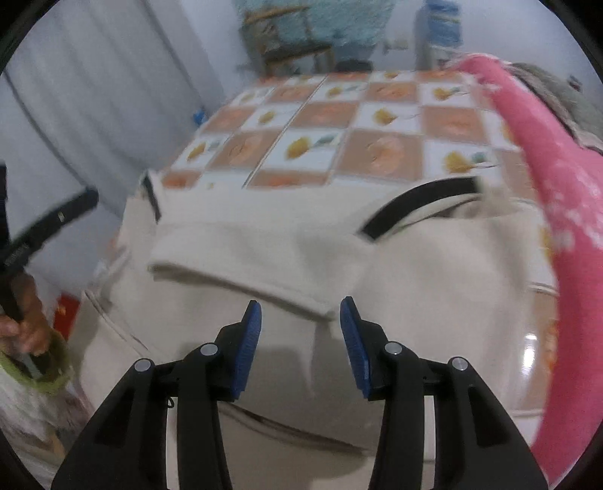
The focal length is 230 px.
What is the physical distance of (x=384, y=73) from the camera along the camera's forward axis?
0.37 m

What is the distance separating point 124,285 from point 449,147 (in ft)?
1.39

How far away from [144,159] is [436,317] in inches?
61.77

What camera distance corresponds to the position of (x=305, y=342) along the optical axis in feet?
0.48

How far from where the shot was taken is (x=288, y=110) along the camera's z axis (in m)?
0.36

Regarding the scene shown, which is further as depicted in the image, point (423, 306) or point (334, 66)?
point (334, 66)

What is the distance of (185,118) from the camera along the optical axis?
4.397 ft

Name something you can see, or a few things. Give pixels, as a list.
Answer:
- black band (416, 198)

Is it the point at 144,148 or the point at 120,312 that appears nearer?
the point at 120,312

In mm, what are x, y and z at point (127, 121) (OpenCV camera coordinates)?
(-1004, -747, 932)

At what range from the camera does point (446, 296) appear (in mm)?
129

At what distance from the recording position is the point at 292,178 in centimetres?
25.7

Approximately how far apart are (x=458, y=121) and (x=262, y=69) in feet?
6.33

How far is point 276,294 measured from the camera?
15.9 centimetres

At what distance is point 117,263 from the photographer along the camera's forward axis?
0.24 metres

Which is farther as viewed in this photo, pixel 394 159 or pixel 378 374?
pixel 394 159

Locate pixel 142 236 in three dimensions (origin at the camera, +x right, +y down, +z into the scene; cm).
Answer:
(-19.9, -1.6, 24.8)

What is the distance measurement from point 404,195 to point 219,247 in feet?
0.49
